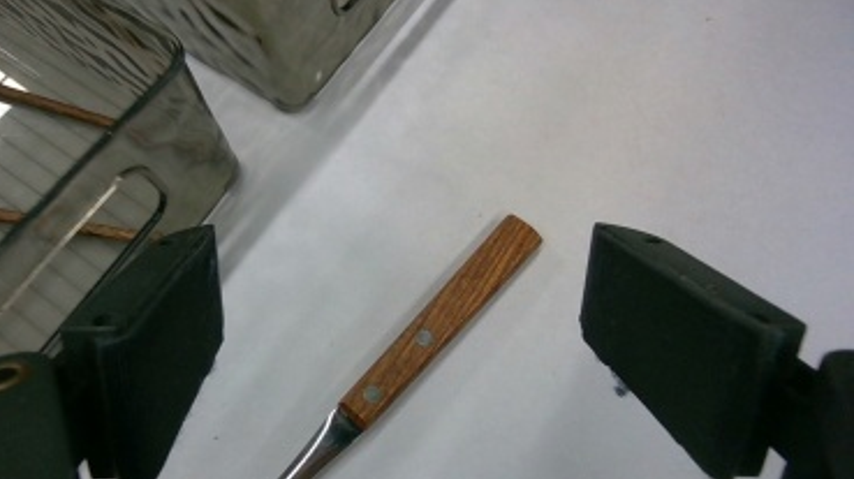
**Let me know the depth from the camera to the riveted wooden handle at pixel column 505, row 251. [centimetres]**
Depth: 19.0 centimetres.

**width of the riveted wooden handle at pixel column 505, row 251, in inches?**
I'd estimate 0.6 inches.

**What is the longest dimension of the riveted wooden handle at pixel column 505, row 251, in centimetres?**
around 9.7 centimetres

